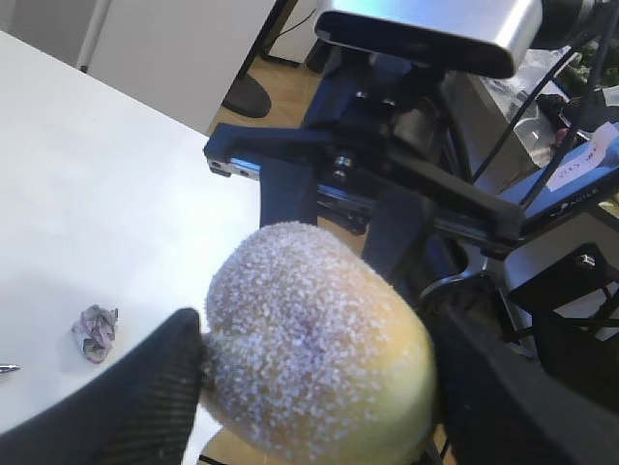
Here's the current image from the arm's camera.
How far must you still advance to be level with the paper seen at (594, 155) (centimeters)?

28.1 cm

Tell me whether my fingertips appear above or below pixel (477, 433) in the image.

Above

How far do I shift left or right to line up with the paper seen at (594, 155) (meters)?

Right by 0.226 m

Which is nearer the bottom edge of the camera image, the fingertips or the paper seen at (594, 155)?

The fingertips

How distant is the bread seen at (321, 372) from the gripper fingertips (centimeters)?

2.4 cm

